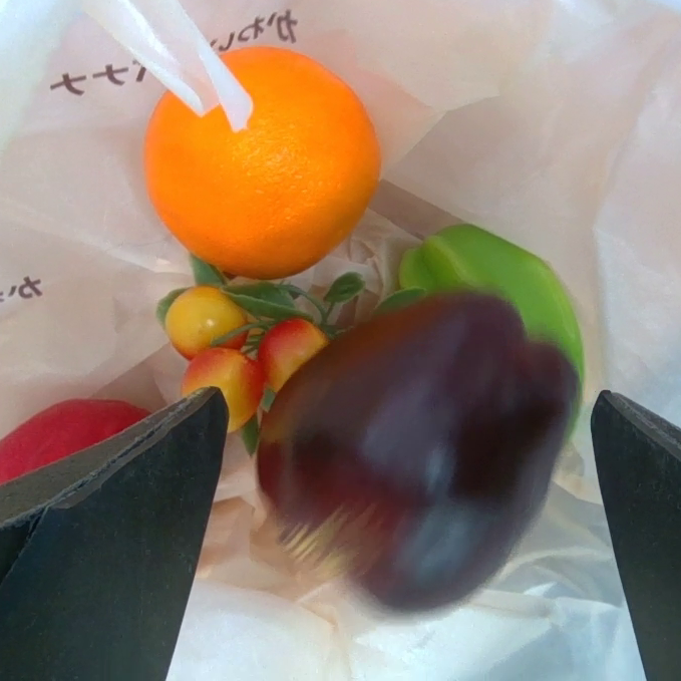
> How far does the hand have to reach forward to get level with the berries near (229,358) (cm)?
3.5 cm
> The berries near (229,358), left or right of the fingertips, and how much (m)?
left 0.054 m
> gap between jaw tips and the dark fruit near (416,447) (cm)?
1.1 cm
